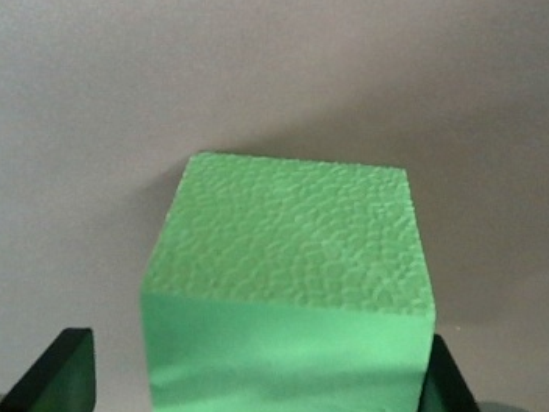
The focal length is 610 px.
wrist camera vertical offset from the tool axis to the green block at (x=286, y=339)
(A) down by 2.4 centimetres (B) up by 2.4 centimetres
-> B
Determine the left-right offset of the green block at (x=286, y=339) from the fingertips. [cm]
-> Right by 0.9 centimetres.
